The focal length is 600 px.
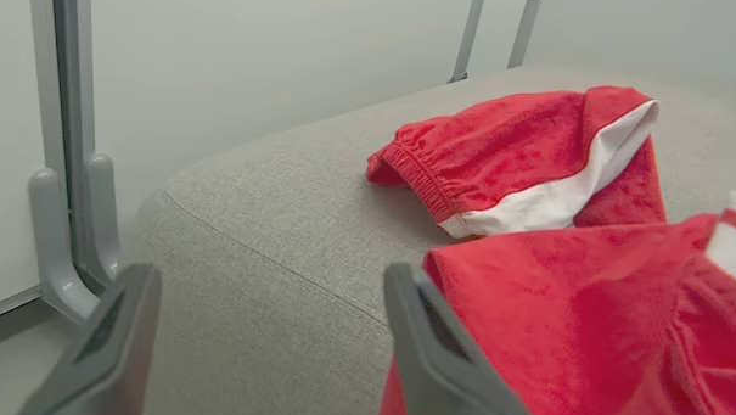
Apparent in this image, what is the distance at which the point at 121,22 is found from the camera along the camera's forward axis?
70.1 cm

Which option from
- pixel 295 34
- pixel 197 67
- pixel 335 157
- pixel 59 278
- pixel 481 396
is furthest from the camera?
pixel 295 34

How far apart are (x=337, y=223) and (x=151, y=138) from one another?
1.561 feet

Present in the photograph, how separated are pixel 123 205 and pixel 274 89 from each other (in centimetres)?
32.8

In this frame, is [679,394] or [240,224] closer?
[679,394]

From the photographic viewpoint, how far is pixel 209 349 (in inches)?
17.14

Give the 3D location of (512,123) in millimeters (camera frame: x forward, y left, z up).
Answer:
(417, -96, 56)

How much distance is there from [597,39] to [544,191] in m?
1.079

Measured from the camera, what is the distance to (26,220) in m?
0.684

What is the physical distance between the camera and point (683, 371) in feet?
0.387

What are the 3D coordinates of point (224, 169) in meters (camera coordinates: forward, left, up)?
(0.513, 0.125, 0.033)

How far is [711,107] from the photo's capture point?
0.886 metres

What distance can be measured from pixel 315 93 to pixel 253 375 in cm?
76.3

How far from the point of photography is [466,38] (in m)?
1.509

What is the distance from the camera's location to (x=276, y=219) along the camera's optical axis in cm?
44.5

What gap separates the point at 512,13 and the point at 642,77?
0.459 m

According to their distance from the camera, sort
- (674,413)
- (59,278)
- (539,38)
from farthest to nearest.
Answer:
1. (539,38)
2. (59,278)
3. (674,413)

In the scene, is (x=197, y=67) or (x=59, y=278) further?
(x=197, y=67)

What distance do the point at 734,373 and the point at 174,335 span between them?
41.5 centimetres

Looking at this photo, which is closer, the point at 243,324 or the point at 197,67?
the point at 243,324

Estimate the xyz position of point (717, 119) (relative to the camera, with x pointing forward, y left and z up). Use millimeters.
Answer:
(829, -450, 112)

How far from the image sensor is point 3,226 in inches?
25.92

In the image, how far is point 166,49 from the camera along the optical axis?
0.774m
